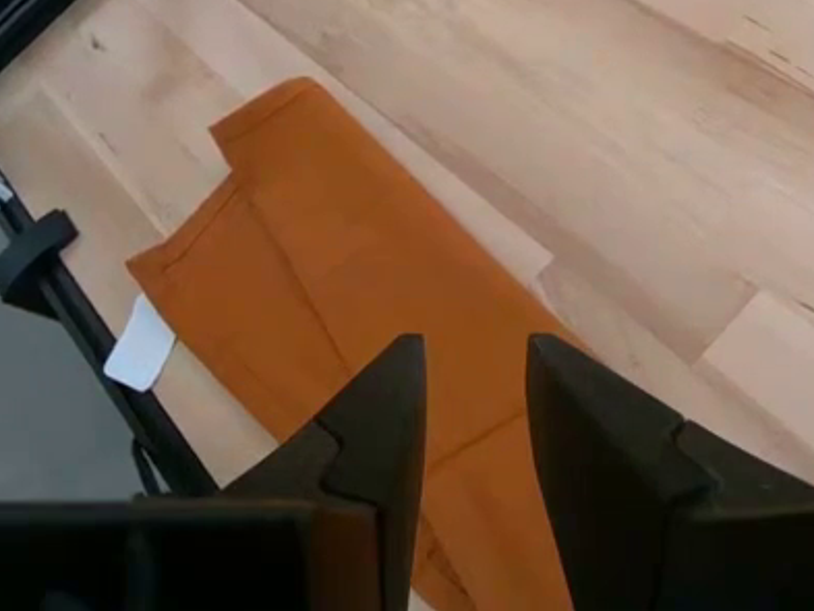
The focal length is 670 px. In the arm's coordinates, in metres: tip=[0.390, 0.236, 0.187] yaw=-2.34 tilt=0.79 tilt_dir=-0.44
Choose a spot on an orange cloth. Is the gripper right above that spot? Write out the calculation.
Orange cloth: at (324, 262)
Where the gripper would land: (590, 451)
Error right in the picture ≈ -0.129 m
Error up in the picture ≈ 0.099 m
Picture right, in the arm's axes = (cos(yaw), sin(yaw)) = (cos(-2.34), sin(-2.34)) = (-0.696, -0.718)
Picture up, in the arm's axes = (-sin(yaw), cos(yaw)) = (0.718, -0.696)
Move = error right × picture right + error up × picture up = -0.129 × (-0.696, -0.718) + 0.099 × (0.718, -0.696) = (0.161, 0.024) m
Target = tip + move = (0.390, 0.236) + (0.161, 0.024) = (0.551, 0.260) m
Length of the move = √(0.161² + 0.024²) = 0.163 m
Lined up (within 0.02 m)? 0.163 ≥ 0.02, so no
